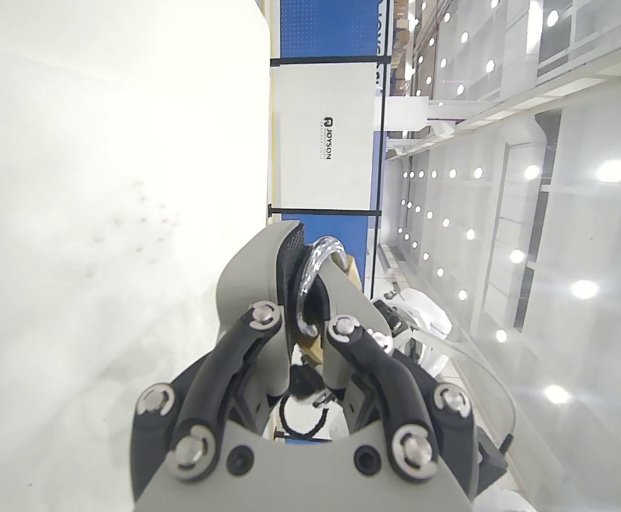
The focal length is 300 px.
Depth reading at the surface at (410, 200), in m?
10.10 metres
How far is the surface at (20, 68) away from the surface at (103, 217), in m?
0.10 metres
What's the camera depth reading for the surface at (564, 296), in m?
6.00 metres
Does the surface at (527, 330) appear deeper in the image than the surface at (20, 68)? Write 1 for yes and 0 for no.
1
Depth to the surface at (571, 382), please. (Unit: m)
5.68 metres
